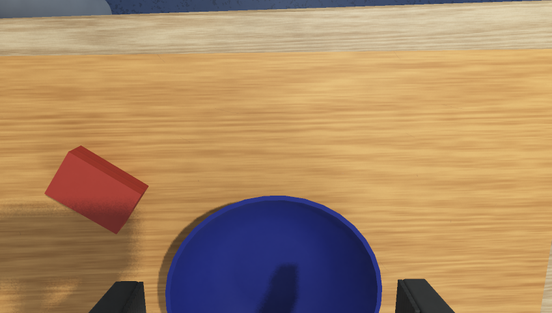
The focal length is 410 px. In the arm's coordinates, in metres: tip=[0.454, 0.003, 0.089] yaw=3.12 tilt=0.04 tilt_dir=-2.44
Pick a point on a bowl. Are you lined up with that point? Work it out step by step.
Bowl: pixel (274, 262)
Where the gripper would land: (266, 203)
Error right in the image: about 0.006 m
Error up in the image: about -0.053 m
Image right, in the arm's axes = (cos(yaw), sin(yaw)) = (cos(3.12), sin(3.12)) = (-1.000, 0.022)
Image up, in the arm's axes = (-sin(yaw), cos(yaw)) = (-0.022, -1.000)
Move = error right * image right + error up * image up = 0.006 * (-1.000, 0.022) + (-0.053) * (-0.022, -1.000) = (-0.005, 0.053) m
Target = tip + move = (0.454, 0.003) + (-0.005, 0.053) = (0.449, 0.056) m
Length of the move = sqrt((-0.005)^2 + 0.053^2) = 0.053 m
Lined up (within 0.02 m)? 0.053 >= 0.02, so no
